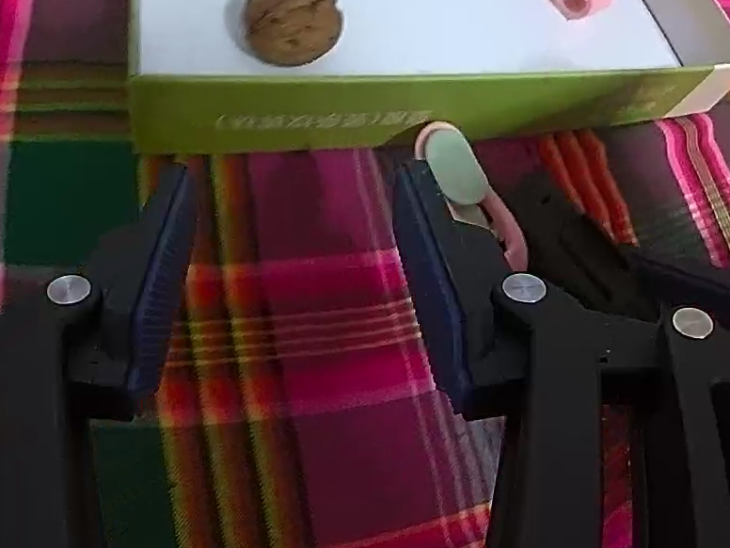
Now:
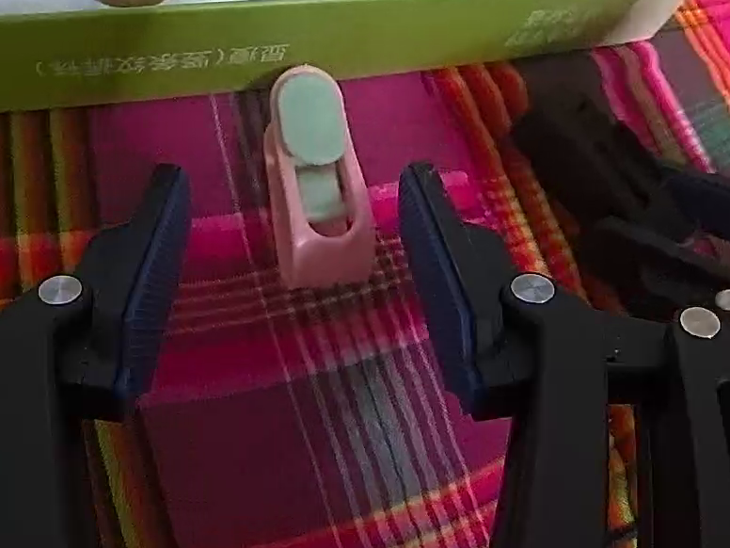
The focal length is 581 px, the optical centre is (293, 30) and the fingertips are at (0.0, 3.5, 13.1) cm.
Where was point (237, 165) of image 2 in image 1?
[376, 210]
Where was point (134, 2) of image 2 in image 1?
[289, 63]
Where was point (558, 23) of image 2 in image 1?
[635, 99]
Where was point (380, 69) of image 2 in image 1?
[492, 133]
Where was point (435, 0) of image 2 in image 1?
[539, 79]
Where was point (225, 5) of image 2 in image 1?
[388, 77]
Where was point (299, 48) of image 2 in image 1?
[437, 114]
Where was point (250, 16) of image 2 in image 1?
[411, 89]
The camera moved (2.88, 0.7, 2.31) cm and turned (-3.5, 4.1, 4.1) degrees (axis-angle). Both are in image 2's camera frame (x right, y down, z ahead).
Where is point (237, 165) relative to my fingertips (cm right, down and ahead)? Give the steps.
Same point in image 1: (376, 210)
Lens distortion: small
With the camera's turn undone = (376, 210) rotated by (3.5, -4.1, -4.1) degrees = (344, 166)
Disparity in x = 344 - 237 = 107 px
Pixels from centre = 344 - 293 = 51 px
Depth = (focal length × move right - pixels from centre × move ahead) / disparity = (581 × 2.88 - 51 × 2.31) / 107 = (1673.28 - 117.81) / 107 = 1555.47 / 107 = 14.5 cm
Right of the camera = (x - centre x) × depth / focal length = (237 - 293) × 14.5 / 581 = -1.4 cm
Down from the camera = (y - centre y) × depth / focal length = (165 - 30) × 14.5 / 581 = 3.4 cm
From the fingertips = (right, down, depth) - fingertips = (-1.4, 3.4, 14.5) - (0.0, 3.5, 13.1) = (-1.4, -0.1, 1.4) cm
Would the fingertips close on that exact spot? maybe
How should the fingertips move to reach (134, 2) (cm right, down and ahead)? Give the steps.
Same point in image 1: (289, 63)
Lens distortion: small
With the camera's turn undone = (289, 63) rotated by (3.5, -4.1, -4.1) degrees = (248, 29)
Disparity in x = 248 - 134 = 114 px
Pixels from centre = 248 - 293 = -45 px
Depth = (focal length × move right - pixels from centre × move ahead) / disparity = (581 × 2.88 - (-45) × 2.31) / 114 = (1673.28 - (-103.95)) / 114 = 1777.23 / 114 = 15.6 cm
Right of the camera ≈ -4.4 cm
Down from the camera ≈ -0.8 cm
From the fingertips = (right, down, depth) - fingertips = (-4.4, -0.8, 15.6) - (0.0, 3.5, 13.1) = (-4.4, -4.3, 2.5) cm
Would the fingertips close on that exact spot? no
